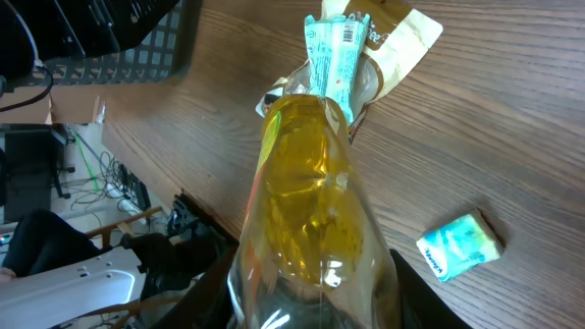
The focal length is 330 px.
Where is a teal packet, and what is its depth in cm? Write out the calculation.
Position in the image: (459, 247)
Edge pixels: (427, 261), (492, 231)
Span in the image = sqrt((492 - 427)**2 + (261 - 231)**2) = 72 px
Actual span ~ 7.4 cm
Depth = focal length * actual span / span in the image = 330 * 7.4 / 72 = 33.9 cm
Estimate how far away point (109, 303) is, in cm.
43.0
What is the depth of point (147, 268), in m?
0.465
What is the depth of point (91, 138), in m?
3.193
